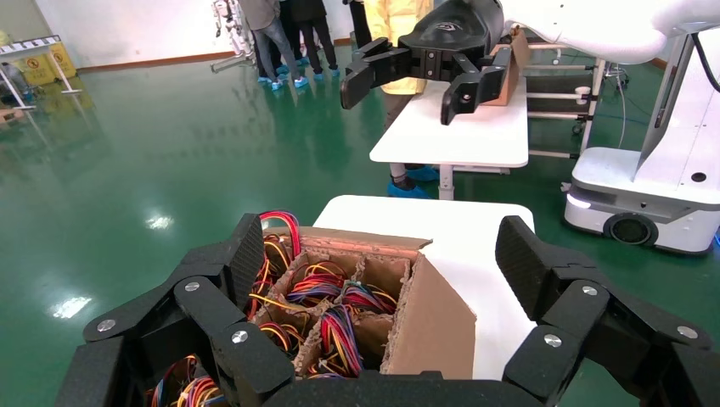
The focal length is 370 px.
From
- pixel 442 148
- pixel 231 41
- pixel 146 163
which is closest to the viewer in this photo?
pixel 442 148

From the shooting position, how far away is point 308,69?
17.259 ft

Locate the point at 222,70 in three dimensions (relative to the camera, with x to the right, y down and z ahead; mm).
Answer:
(-2290, -2293, 6147)

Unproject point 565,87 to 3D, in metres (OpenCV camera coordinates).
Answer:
(1.193, -0.700, 2.135)

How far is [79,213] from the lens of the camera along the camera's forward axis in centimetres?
285.5

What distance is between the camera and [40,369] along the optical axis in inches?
67.63

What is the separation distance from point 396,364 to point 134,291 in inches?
87.33

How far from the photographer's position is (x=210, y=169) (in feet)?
10.686

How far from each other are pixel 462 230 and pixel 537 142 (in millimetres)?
2178

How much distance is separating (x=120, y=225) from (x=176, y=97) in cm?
309.5

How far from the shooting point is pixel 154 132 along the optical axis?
4.131 meters

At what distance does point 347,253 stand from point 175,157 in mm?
3544

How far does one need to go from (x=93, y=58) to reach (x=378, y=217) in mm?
8282

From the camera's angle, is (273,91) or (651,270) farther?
(273,91)

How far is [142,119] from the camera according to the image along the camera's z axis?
4519 millimetres

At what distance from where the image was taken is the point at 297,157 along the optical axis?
10.721 ft

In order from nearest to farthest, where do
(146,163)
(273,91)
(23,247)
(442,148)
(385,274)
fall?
(385,274) → (442,148) → (23,247) → (146,163) → (273,91)

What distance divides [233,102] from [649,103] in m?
4.416

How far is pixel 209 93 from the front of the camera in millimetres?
5133

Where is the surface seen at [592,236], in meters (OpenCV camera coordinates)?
(1.195, 0.146, 1.888)

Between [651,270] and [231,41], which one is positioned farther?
[231,41]

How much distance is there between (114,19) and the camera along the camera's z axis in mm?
6576

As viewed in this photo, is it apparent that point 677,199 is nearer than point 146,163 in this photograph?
Yes
